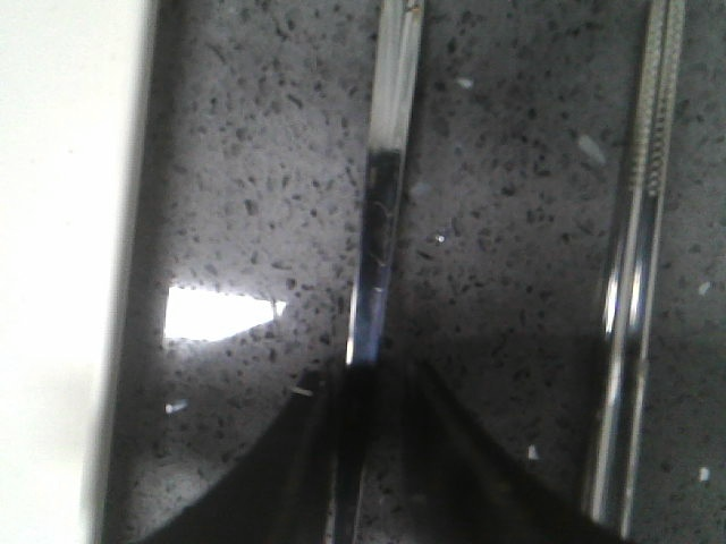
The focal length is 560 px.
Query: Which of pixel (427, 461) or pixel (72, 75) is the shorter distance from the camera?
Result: pixel (427, 461)
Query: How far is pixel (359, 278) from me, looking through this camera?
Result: 12.3 cm
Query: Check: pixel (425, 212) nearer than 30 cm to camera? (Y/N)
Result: Y
